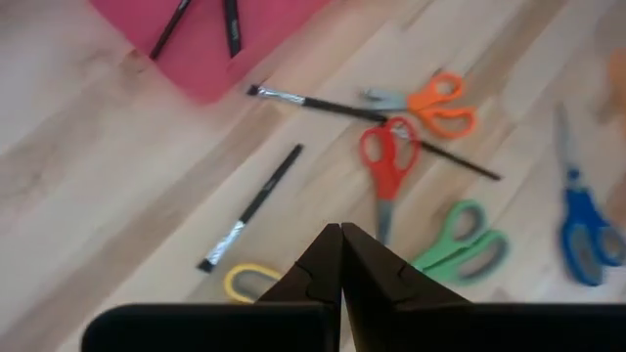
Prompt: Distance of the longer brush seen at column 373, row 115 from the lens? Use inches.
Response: Approximately 11.8 in.

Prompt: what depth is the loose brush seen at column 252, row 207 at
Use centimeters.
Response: 26.9 cm.

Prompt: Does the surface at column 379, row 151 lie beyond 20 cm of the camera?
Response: Yes.

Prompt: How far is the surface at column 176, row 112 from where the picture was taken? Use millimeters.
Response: It's about 265 mm away.

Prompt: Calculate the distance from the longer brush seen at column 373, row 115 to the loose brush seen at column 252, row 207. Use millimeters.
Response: Roughly 140 mm.

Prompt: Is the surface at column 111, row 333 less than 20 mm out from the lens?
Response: No.

